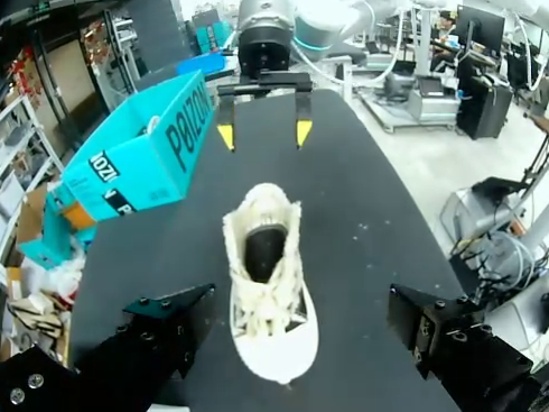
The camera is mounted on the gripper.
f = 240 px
How far from the camera would you say the spot at [266, 290] is?
A: 9.6 cm
B: 14.2 cm
C: 21.1 cm
D: 31.3 cm

C

How far from the camera would you say the spot at [240, 324] is?
A: 22.1 cm
B: 48.2 cm

A

How far from the camera would you say the spot at [287, 324] is?
A: 21.1 cm
B: 12.7 cm

A

How far from the camera would you say the spot at [327, 221] is?
A: 35.4 cm
B: 18.3 cm

A

How far from the camera would you say the spot at [292, 403] is?
A: 40.6 cm
B: 19.6 cm

B

How far from the camera would you say the spot at [434, 241] is?
A: 20.3 cm
B: 28.9 cm
C: 41.3 cm

B

